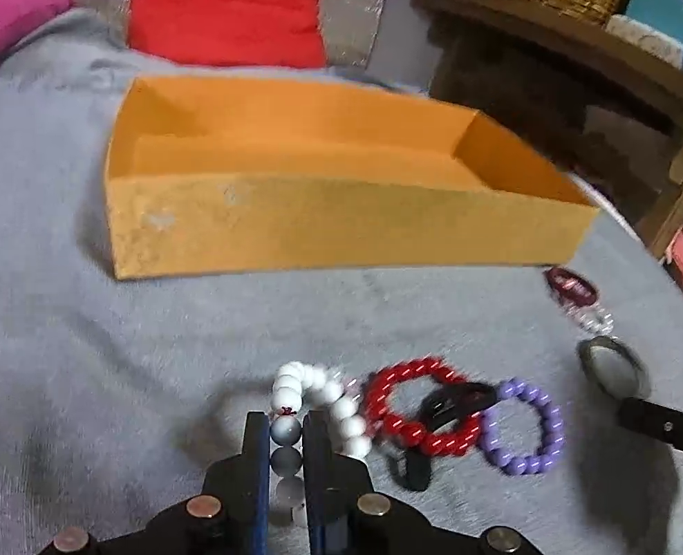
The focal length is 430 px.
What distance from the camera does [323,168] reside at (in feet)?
1.168

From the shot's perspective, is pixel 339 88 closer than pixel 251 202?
No

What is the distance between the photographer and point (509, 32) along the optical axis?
2.236ft

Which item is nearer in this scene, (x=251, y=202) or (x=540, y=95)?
(x=251, y=202)

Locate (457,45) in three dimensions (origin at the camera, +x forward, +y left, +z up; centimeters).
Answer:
(103.7, -34.3, 65.1)

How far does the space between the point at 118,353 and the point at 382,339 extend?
13.3 cm

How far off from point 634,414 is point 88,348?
305 millimetres

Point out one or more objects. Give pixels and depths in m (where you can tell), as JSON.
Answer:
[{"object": "red bead bracelet", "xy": [418, 408]}, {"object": "purple bead bracelet", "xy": [529, 428]}, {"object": "red cushion", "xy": [225, 3], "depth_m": 0.689}, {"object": "black hair tie", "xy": [453, 401]}, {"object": "open orange box", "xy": [335, 214], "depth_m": 0.229}]

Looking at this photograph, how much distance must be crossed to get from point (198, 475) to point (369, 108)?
0.364 metres

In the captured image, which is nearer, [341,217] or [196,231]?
[196,231]

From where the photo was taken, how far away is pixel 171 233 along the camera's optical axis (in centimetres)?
20.2

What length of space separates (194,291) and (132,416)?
0.081 meters

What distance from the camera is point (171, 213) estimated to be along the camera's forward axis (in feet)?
0.636

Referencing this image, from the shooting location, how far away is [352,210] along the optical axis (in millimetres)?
231

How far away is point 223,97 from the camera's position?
0.345 meters

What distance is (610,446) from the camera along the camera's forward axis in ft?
0.667

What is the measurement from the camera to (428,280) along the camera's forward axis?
27.1 centimetres

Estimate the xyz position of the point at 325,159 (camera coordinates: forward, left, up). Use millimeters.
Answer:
(373, 12, 107)
